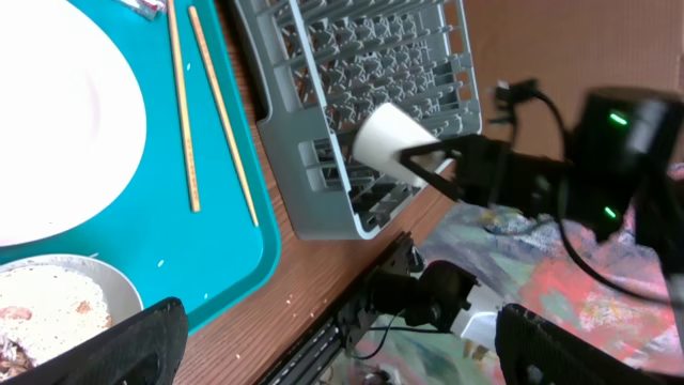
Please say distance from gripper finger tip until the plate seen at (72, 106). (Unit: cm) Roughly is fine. Close to 29 centimeters.
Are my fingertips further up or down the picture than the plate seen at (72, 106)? In the picture, the fingertips appear further down.
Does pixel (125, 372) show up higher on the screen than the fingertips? No.
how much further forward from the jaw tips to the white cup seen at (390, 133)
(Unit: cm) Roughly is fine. Roughly 29 centimeters.
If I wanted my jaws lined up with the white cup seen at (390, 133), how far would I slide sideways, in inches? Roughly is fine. Estimate: 2 inches to the right.
